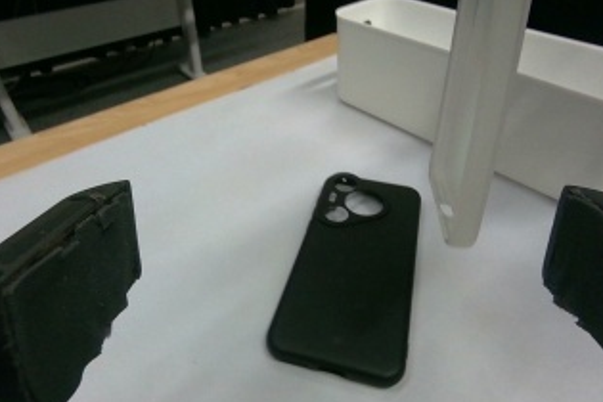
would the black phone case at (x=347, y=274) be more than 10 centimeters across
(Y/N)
N
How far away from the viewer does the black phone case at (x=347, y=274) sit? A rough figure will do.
26 centimeters
